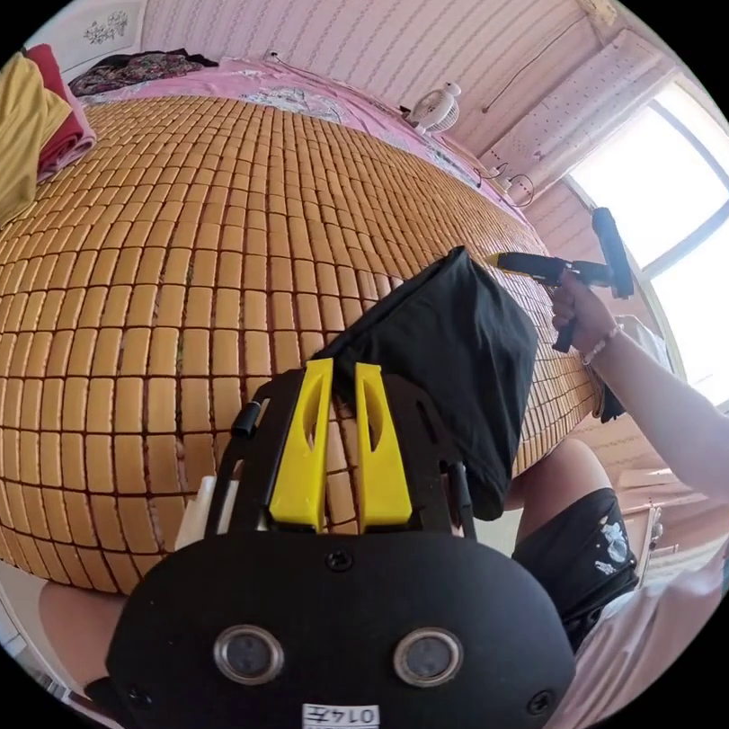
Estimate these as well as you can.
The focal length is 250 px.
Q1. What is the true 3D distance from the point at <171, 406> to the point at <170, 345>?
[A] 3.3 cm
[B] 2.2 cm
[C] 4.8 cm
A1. C

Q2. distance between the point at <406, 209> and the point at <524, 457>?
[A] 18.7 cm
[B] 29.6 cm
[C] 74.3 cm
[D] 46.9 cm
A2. D

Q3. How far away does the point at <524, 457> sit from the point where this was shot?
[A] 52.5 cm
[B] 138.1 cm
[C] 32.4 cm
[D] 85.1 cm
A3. C

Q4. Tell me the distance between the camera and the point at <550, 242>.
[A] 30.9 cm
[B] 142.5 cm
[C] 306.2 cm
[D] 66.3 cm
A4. B

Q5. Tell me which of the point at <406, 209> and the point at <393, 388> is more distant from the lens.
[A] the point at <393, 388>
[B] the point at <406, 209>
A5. B

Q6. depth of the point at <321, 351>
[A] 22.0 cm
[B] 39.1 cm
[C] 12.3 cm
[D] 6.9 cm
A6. A

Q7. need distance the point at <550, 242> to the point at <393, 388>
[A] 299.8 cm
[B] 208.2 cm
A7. B

